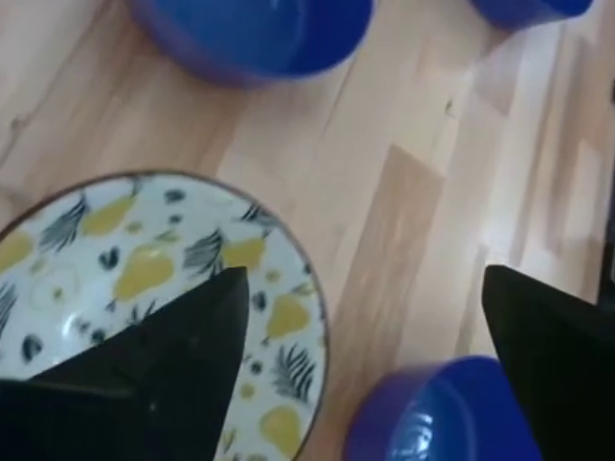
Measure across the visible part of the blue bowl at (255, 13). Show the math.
Physical size ≈ 10.8 cm
Edge pixels: (137, 17), (369, 17)
Size in pixels = 369 − 137 = 232 px
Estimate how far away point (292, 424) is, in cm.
17.2
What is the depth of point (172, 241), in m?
0.187
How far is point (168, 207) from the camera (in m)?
0.170
